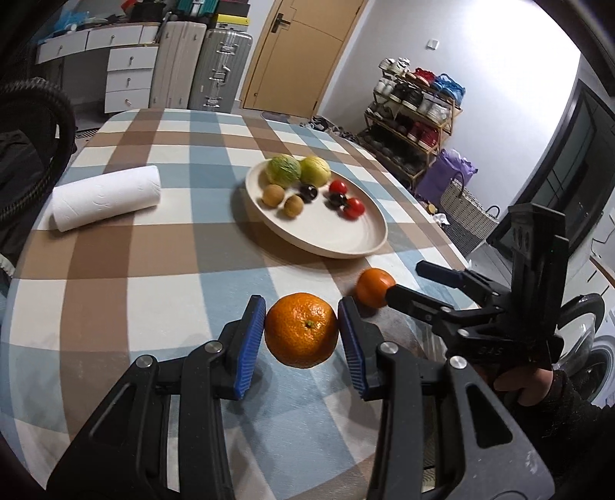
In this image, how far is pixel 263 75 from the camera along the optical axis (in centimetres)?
197.1

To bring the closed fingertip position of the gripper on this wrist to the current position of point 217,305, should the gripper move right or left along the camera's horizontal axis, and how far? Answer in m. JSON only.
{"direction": "left", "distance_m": 0.067}

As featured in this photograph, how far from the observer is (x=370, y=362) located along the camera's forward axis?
0.070 meters

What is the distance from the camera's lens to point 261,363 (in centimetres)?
15.7

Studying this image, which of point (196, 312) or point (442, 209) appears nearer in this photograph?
point (196, 312)

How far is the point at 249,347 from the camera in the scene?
8.2cm

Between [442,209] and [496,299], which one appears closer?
[496,299]

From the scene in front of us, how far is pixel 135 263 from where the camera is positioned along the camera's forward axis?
6.70 inches

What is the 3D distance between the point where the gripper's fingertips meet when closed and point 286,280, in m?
0.094

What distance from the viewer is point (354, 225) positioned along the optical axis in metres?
0.330

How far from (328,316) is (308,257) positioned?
0.144 m

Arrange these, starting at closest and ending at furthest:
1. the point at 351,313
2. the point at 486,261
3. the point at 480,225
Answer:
the point at 351,313 < the point at 480,225 < the point at 486,261

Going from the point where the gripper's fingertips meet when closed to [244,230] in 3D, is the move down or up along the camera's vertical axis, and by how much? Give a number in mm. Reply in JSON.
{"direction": "up", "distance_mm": 46}

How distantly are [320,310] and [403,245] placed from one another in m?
0.280

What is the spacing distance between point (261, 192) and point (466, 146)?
1.801 meters

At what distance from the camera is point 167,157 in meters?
0.298

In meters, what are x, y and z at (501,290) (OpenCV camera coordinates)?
(0.211, 0.052, 0.178)

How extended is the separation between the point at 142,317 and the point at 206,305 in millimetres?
56

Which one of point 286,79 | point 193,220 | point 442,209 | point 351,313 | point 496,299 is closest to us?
point 351,313

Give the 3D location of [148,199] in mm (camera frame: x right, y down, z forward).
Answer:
(-155, -43, 203)

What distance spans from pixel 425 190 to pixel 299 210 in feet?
4.879

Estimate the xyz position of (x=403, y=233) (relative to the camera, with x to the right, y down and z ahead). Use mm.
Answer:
(175, -13, 381)

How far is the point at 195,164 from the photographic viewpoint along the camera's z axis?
12.08 inches

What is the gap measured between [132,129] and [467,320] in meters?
0.543

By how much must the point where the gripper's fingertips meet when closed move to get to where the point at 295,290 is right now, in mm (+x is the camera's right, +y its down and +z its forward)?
(-5, 11, 88)

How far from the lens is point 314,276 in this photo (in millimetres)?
240

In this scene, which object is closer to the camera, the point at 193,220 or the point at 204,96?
the point at 193,220
